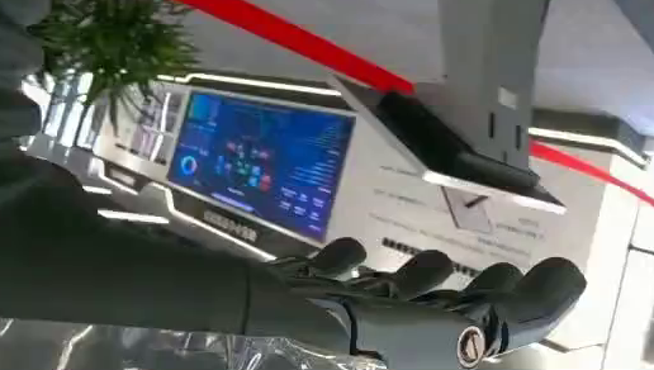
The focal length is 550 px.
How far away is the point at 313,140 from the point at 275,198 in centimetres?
93.8

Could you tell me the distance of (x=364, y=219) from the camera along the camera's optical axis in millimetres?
6183

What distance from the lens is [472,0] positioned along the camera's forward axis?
96.7cm

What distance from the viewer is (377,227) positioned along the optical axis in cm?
604.3

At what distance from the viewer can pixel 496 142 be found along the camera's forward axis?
0.967 m

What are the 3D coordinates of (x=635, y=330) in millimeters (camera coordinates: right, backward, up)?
(2966, -4984, -1410)

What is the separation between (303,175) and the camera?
22.985 feet

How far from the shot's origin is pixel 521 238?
4.931 metres

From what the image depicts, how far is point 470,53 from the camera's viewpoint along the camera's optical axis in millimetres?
956

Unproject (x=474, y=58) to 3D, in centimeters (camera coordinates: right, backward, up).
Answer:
(26.6, -94.9, 22.7)

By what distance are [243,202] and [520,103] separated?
268.43 inches

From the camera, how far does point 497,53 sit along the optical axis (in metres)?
0.963

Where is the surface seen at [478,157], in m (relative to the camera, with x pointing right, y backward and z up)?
(0.264, -0.927, 0.047)

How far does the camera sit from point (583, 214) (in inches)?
180.74
